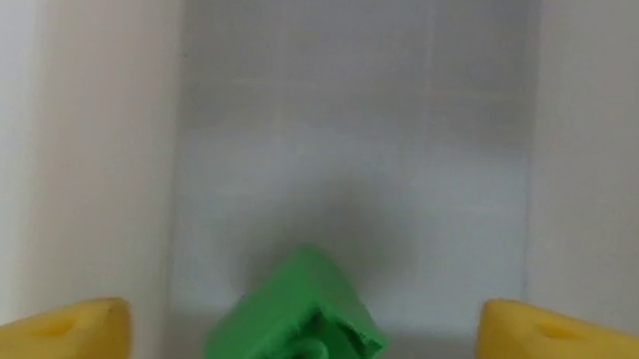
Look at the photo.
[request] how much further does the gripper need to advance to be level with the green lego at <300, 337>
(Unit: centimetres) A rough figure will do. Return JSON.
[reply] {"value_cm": 2}
